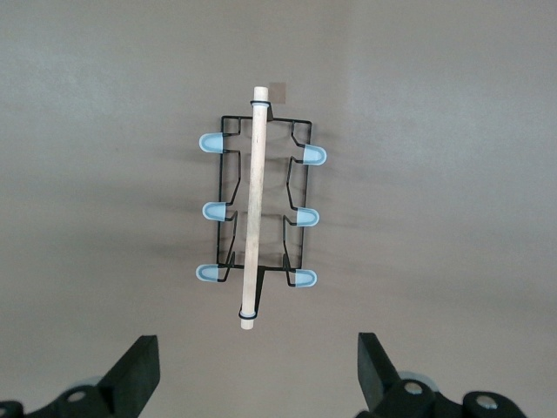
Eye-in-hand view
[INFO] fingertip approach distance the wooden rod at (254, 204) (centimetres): 18
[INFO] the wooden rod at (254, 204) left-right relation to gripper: left
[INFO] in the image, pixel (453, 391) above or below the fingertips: below
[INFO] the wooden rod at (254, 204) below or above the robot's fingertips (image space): above
